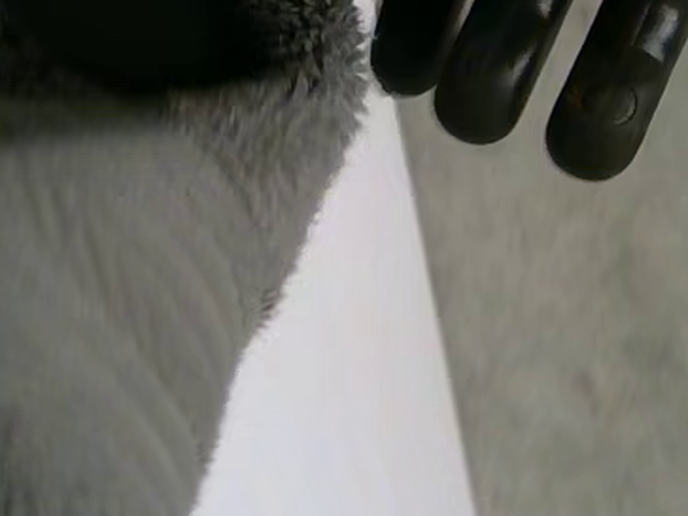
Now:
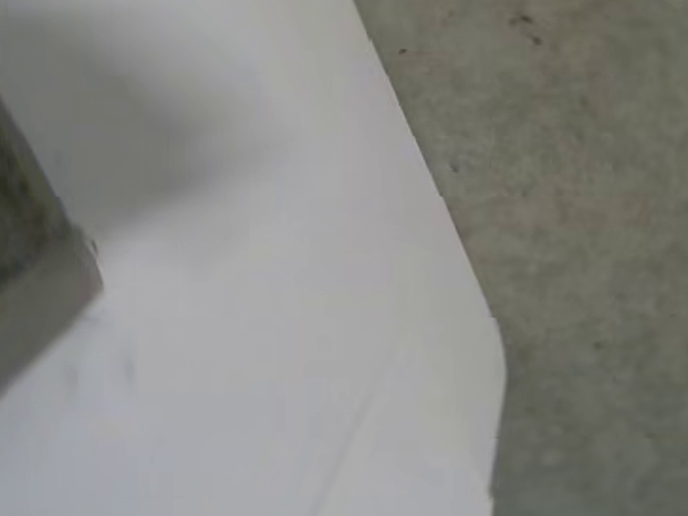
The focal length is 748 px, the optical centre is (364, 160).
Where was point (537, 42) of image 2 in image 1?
[595, 410]
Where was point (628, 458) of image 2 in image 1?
out of view
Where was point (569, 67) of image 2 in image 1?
[621, 442]
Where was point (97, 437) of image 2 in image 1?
out of view
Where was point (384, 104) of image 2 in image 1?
[441, 429]
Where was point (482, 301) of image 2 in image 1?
out of view
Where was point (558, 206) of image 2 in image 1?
out of view
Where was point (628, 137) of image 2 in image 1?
out of view
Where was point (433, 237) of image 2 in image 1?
out of view
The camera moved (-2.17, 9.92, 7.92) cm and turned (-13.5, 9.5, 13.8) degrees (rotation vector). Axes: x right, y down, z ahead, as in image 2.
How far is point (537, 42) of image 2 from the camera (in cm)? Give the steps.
Match in image 1: (595, 410)
Lens distortion: small
Corrected for the turn = (595, 410) rotated by (13.5, -9.5, -13.8) degrees = (487, 178)
Disparity in y = 178 - 42 = 136 px
Pixels from centre = 178 - 160 = 18 px
Depth = (focal length * move down - pixels from centre * move ahead) / disparity = (748 * 9.92 - 18 * 7.92) / 136 = (7420.16 - 142.56) / 136 = 7277.6 / 136 = 53.5 cm
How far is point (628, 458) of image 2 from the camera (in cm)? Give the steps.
Match in image 1: out of view, so can't triangulate
Depth by eye: about 59.7 cm
